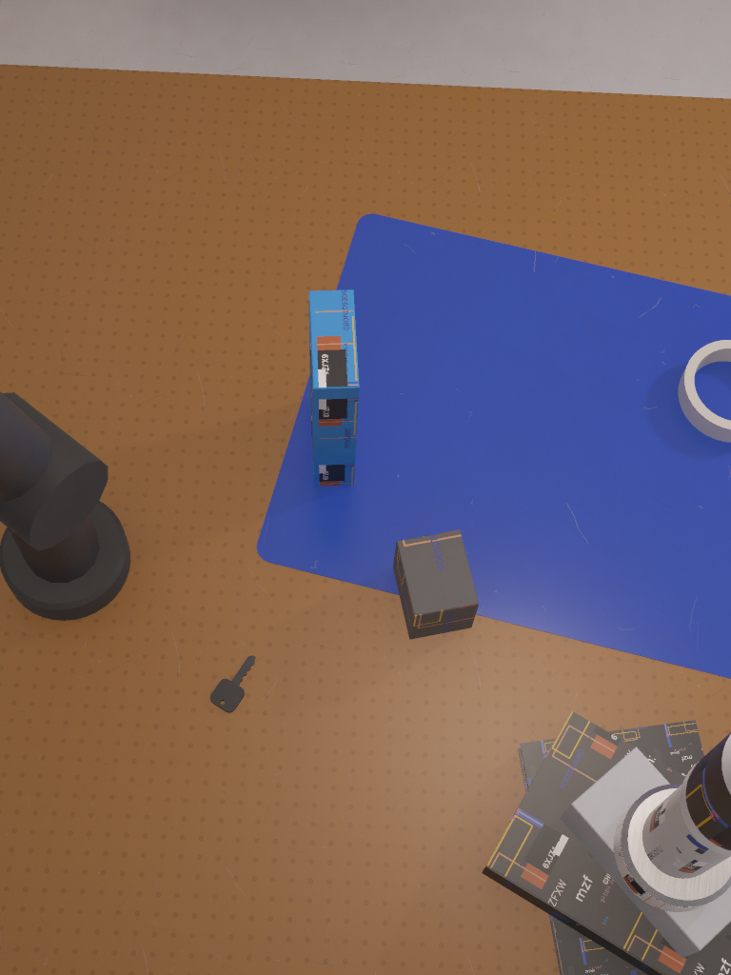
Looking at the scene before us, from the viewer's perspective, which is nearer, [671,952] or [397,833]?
[671,952]

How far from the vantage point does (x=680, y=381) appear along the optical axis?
1.262 metres

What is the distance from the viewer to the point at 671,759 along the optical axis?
1102 mm

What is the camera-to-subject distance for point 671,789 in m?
0.970

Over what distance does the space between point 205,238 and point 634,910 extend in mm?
723

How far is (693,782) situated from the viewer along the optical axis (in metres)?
0.805

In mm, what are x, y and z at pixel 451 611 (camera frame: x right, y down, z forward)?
(70, 101, 1107)

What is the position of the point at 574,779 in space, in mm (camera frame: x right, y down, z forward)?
(162, 227, 1061)

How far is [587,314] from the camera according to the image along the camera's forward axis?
4.238 ft

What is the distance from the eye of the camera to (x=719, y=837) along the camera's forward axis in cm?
79.3

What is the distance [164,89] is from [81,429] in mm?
391

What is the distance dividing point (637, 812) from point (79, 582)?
0.484 meters

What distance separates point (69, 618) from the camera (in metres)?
1.145

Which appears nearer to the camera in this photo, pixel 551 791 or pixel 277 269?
pixel 551 791

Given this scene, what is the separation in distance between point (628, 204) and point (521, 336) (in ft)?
0.627

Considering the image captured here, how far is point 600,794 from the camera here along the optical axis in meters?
1.002

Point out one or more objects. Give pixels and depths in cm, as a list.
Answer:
- box (333,386): 104.5 cm

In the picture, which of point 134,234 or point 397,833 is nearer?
point 397,833
